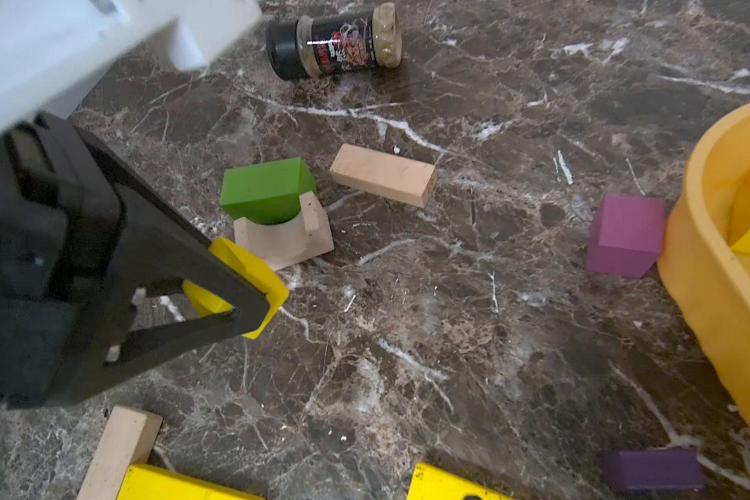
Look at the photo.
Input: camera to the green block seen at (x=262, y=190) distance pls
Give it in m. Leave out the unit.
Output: 0.263
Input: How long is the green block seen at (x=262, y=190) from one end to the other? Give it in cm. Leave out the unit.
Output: 6.8
